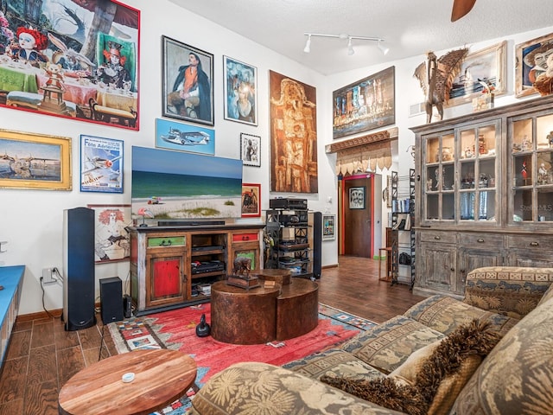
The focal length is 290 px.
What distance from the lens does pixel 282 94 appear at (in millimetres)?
5215

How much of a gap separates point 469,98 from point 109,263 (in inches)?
198

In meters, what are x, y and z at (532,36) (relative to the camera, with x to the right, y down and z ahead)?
(3.01, -2.00, 3.46)

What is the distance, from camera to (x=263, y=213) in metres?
4.93

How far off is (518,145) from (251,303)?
10.9 feet

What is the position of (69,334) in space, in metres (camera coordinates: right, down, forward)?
(-1.90, 1.16, 2.70)

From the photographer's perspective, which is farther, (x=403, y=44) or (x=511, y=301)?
(x=403, y=44)

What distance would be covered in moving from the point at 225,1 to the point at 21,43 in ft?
7.64

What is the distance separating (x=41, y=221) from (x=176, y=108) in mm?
2074

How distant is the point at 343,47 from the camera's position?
4.70 metres

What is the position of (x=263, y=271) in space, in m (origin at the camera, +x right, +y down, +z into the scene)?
(-0.14, 0.68, 3.14)

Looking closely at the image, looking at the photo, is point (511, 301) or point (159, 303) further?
point (159, 303)

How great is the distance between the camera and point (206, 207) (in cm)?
399

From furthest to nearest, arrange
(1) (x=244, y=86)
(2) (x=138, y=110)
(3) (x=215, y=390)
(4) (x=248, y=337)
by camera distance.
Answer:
(1) (x=244, y=86) → (2) (x=138, y=110) → (4) (x=248, y=337) → (3) (x=215, y=390)

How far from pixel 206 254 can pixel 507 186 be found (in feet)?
11.9

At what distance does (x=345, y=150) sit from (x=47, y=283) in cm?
486

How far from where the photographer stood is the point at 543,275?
5.43 ft

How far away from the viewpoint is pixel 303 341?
2.48 m

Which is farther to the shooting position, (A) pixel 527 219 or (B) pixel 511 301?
(A) pixel 527 219

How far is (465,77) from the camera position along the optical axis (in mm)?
3986

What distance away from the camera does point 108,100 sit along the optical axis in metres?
3.49

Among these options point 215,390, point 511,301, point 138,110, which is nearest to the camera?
point 215,390

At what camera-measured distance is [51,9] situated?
315cm
